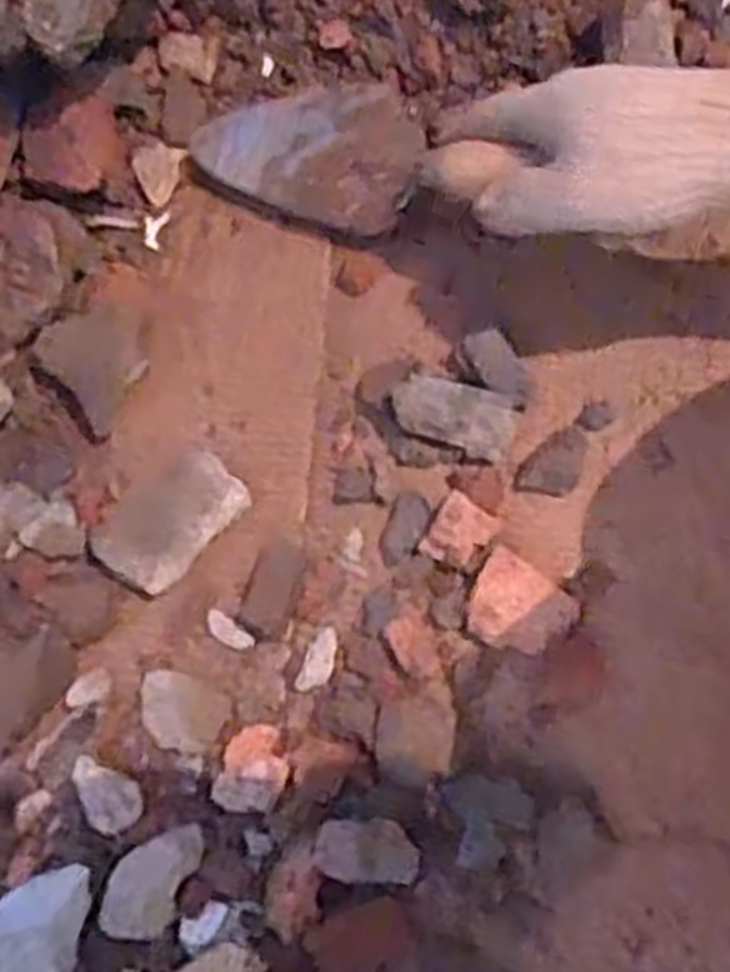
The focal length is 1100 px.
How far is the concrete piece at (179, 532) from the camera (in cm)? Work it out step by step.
Edges: (111, 578), (224, 465)
Real size ≈ 8.3 cm
Size in the image = √((224 − 111)² + (578 − 465)²) = 160 px
Depth = focal length × real size ÷ size in the image = 1100 × 8.3 ÷ 160 = 57.1 cm
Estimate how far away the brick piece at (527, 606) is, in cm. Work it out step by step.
Edges: (479, 568), (565, 631)
Real size ≈ 5.4 cm
Size in the image = √((565 − 479)² + (631 − 568)²) = 107 px
Depth = focal length × real size ÷ size in the image = 1100 × 5.4 ÷ 107 = 55.5 cm
